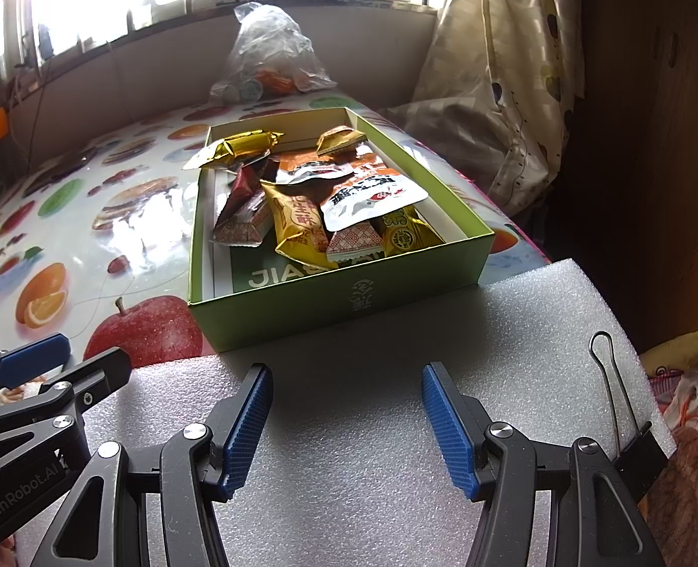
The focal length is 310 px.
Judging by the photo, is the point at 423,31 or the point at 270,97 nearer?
the point at 270,97

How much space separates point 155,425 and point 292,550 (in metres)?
0.078

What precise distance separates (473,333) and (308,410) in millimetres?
83

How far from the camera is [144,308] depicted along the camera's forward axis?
0.514 ft

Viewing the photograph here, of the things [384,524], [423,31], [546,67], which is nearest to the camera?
[384,524]

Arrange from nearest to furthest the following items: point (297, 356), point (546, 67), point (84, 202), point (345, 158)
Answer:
point (297, 356)
point (345, 158)
point (84, 202)
point (546, 67)

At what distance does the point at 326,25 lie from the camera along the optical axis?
1.709 ft

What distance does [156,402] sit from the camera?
113mm

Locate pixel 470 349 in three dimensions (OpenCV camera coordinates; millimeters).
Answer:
(56, 30, 134)

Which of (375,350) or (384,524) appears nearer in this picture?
(384,524)

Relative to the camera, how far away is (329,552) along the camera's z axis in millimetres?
76

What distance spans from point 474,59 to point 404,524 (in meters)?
0.820

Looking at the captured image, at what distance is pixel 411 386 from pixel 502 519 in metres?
0.081

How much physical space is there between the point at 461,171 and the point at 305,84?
1.120ft

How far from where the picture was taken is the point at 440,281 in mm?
151

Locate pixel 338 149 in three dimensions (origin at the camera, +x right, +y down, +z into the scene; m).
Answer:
(-0.008, -0.101, 0.218)

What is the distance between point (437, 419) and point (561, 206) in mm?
772

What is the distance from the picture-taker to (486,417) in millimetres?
79

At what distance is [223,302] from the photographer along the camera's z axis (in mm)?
116

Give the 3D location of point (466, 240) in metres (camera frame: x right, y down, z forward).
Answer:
(0.056, -0.020, 0.140)

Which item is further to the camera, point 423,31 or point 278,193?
point 423,31

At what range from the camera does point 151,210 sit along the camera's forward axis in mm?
229

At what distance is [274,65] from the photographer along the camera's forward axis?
441 mm
